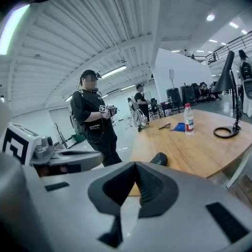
Q1. Can you tell if the dark case seen at [158, 159] is more than 0.7 ft away from the camera?
A1. yes

Q2. What depth does the camera see point [178, 67] at?
A2. 8.9 ft

Q3. Please tell me the depth of point [114, 86] as seen from the camera.
A3. 15.6 ft

Q4. Could you estimate how far point [152, 88] is from the camera?
A4. 16.3 ft

Q5. Estimate the depth separation of point [66, 131] relative to point [89, 162].
A5. 13.6 ft

Q6. Identify whichever of point [182, 67] and point [103, 109] lies farther from the camera.
A6. point [182, 67]

